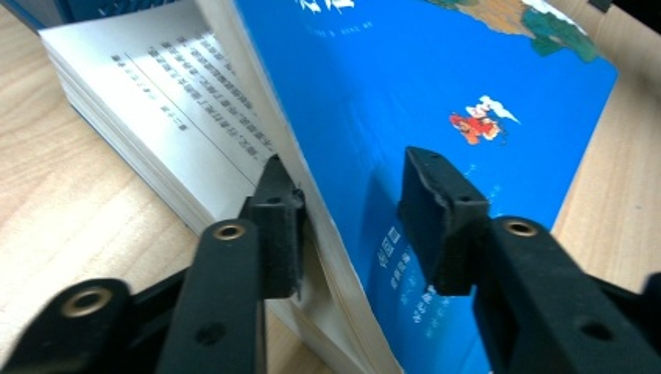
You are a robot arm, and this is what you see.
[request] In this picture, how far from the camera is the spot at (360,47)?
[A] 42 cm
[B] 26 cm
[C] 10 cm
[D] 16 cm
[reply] D
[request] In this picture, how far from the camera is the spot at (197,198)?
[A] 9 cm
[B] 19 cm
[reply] A
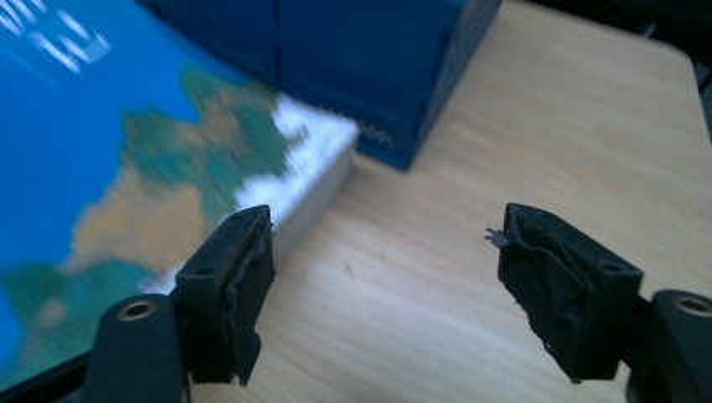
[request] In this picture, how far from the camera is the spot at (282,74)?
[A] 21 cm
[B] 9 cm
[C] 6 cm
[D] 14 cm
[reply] A
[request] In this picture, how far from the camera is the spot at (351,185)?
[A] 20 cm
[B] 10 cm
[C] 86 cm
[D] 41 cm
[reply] A
